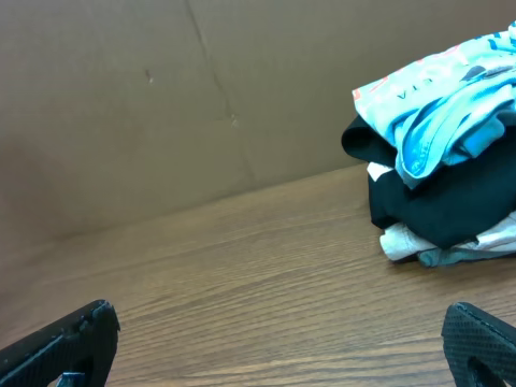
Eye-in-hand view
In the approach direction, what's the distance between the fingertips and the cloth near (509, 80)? 0.240 m
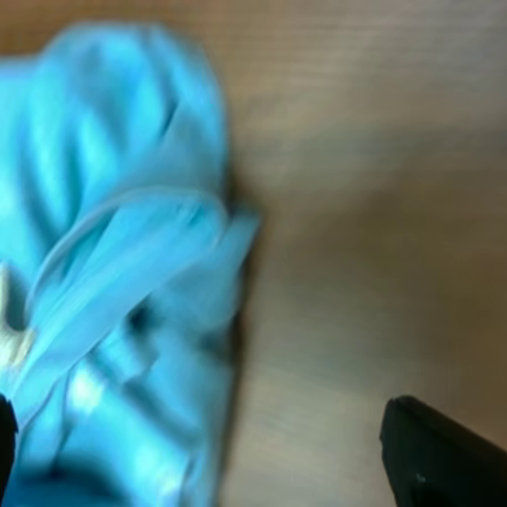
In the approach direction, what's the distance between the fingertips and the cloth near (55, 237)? 0.106 m
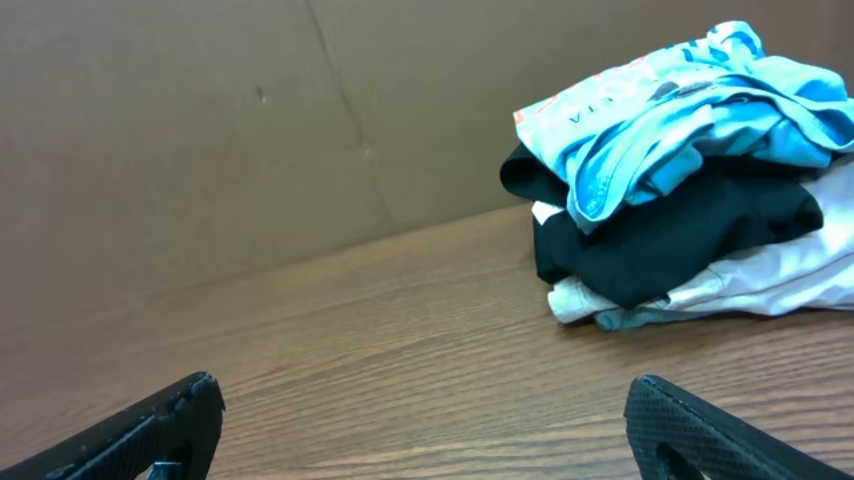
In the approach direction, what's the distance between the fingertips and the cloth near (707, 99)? 0.240 m
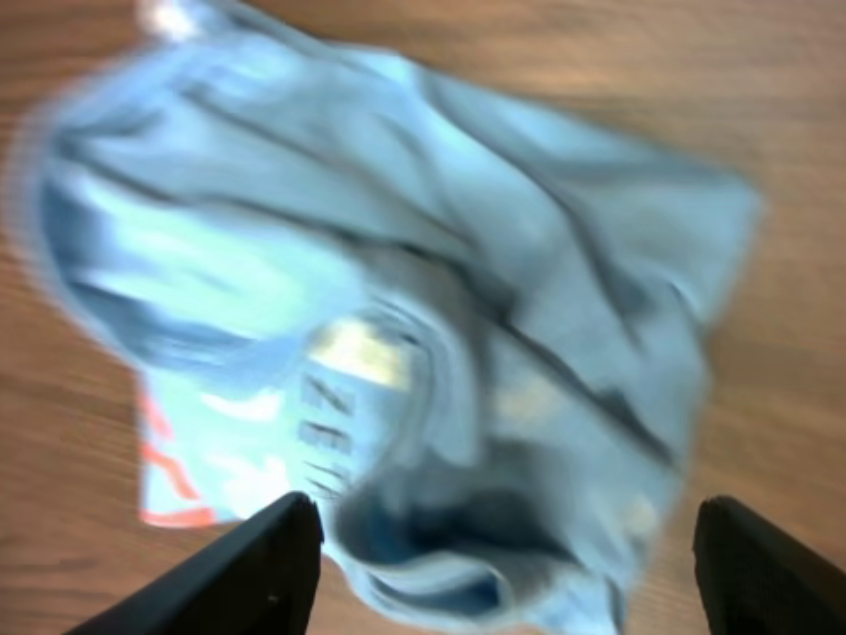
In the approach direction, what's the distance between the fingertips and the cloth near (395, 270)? 0.082 m
